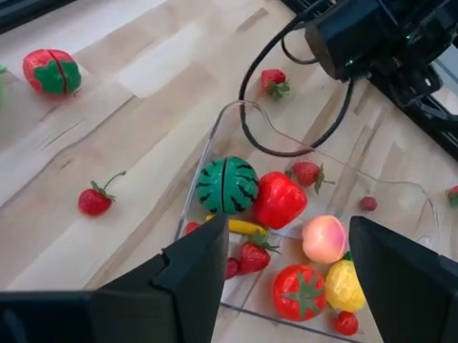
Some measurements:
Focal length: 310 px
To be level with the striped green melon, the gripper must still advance 6.6 inches.
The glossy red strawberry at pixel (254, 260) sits 8.1 inches from the gripper's fingertips.
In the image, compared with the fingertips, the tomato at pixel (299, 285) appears lower.
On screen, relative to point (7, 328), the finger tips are higher.
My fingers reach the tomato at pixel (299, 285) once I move 1.0 inches to the right, 5.6 inches down and 5.6 inches forward.
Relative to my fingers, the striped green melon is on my left.
